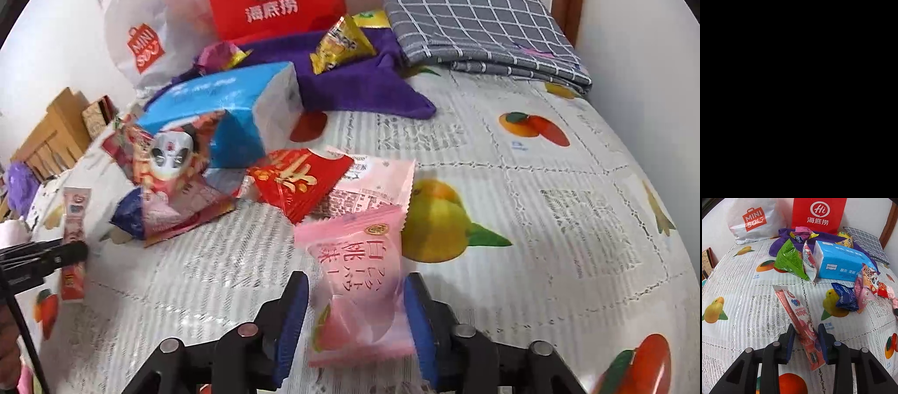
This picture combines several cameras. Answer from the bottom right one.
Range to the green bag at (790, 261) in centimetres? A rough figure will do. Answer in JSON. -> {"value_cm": 17}
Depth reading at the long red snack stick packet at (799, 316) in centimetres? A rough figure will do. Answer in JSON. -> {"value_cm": 10}
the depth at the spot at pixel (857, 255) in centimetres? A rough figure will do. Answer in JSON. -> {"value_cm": 18}
